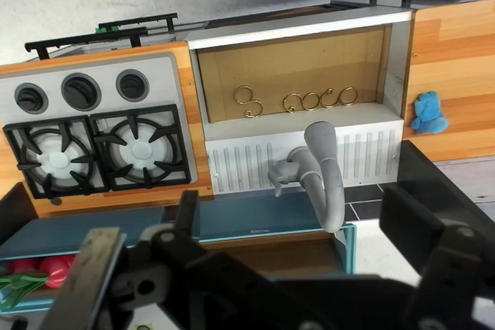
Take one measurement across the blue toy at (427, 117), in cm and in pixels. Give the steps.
Real span: about 6.2 cm
Opposite edges: (419, 96), (433, 133)
Apparent span = sqrt((433 - 419)^2 + (133 - 96)^2) = 40 px
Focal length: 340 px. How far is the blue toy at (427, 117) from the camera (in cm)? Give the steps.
Distance from the camera = focal length * real span / apparent span = 340 * 6.2 / 40 = 52.7 cm
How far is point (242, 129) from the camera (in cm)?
61.0
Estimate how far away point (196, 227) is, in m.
0.14
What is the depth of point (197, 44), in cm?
54.6
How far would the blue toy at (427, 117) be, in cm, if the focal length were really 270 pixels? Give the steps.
Distance from the camera = focal length * real span / apparent span = 270 * 6.2 / 40 = 41.9 cm
